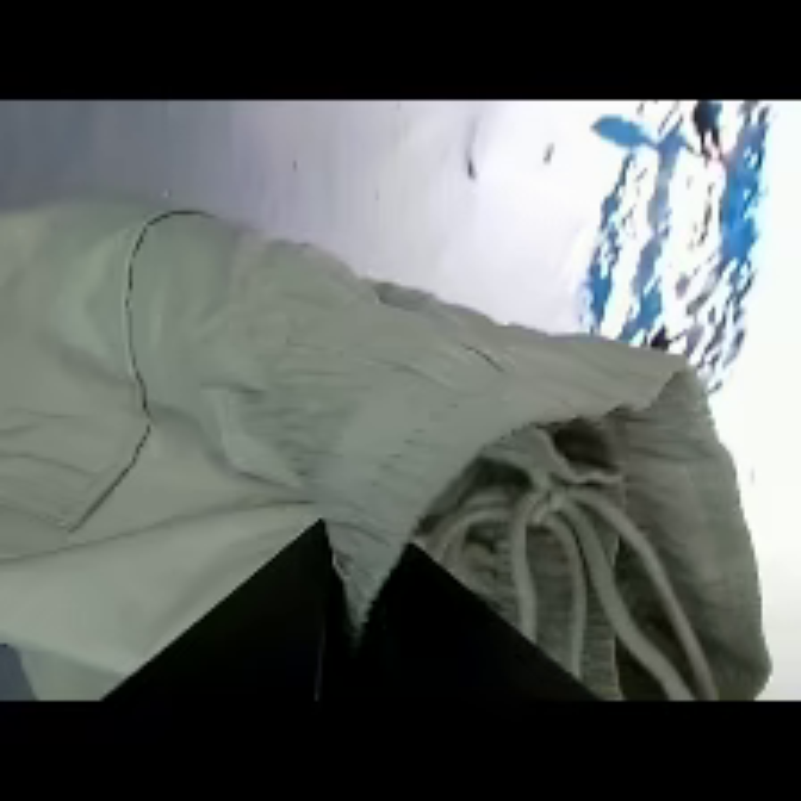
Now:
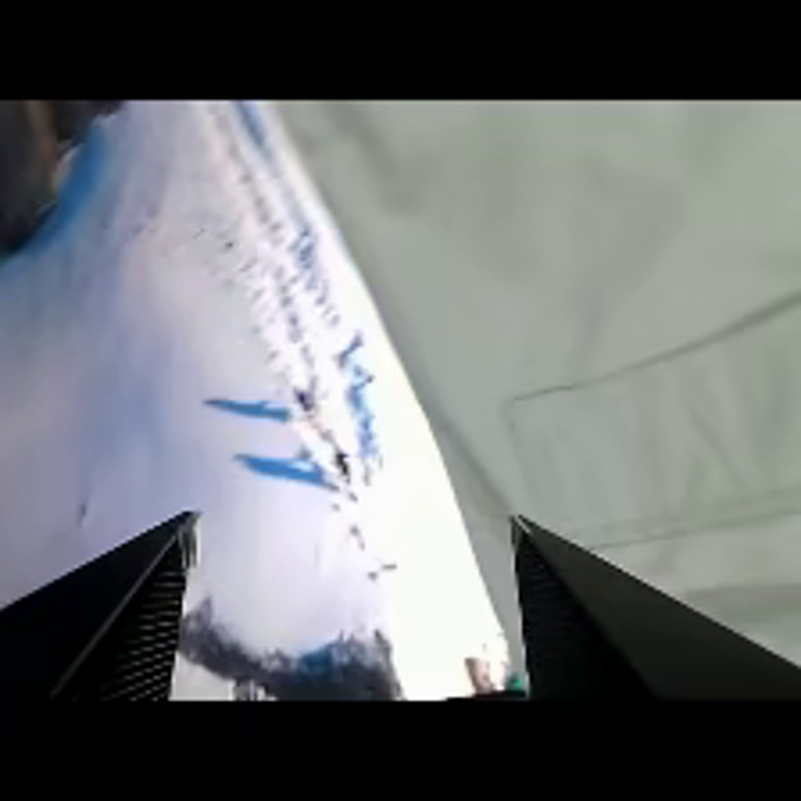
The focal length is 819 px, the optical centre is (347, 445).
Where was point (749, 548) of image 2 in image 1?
out of view
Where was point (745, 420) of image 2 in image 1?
out of view
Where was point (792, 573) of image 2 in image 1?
out of view
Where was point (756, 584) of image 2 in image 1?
out of view
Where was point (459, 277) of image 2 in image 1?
out of view
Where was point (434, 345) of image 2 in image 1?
out of view
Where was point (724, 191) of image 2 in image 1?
out of view
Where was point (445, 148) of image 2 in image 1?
out of view
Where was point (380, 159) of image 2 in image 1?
out of view
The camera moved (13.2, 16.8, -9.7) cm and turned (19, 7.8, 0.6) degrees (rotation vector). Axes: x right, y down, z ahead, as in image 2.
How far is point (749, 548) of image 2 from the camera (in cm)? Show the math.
Match in image 1: out of view, so can't triangulate
Depth by eye ≈ 31.4 cm
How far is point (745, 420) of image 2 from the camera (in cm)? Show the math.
Match in image 1: out of view, so can't triangulate
Depth by eye ≈ 31.8 cm
